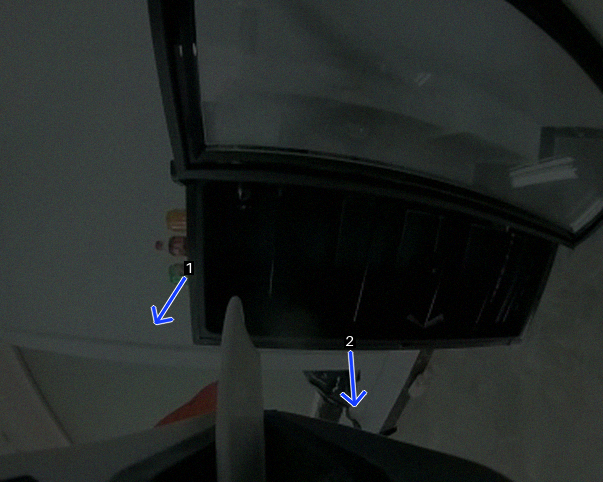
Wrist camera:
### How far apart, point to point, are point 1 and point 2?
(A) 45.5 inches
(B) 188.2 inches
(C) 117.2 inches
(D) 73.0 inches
(A)

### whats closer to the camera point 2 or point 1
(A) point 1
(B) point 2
(A)

